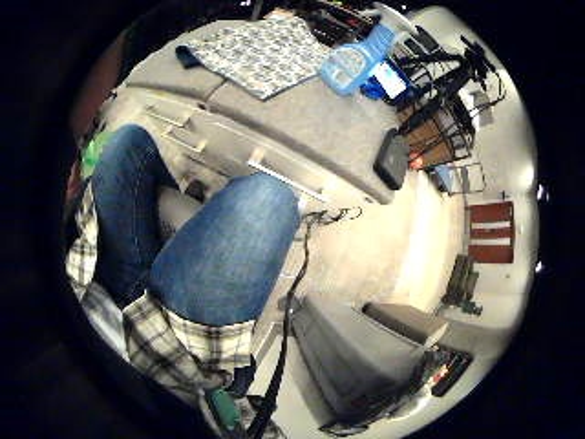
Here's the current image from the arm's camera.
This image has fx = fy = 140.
Roughly how far is pixel (379, 258) from pixel (253, 213) in the actual scene (m)? Return JSON.
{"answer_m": 1.207}
Distance of pixel (236, 110) relative to pixel (401, 289) (m)? Return JSON.
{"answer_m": 1.666}
Need the closer of pixel (287, 264) and pixel (220, 277) to the camera. Return JSON.
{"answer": "pixel (220, 277)"}
